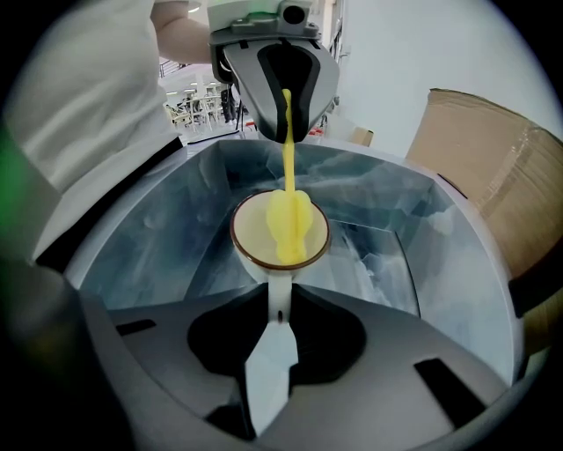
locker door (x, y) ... Locker door not visible
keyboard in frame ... No
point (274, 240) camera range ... 111 millimeters
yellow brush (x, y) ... (287, 225)
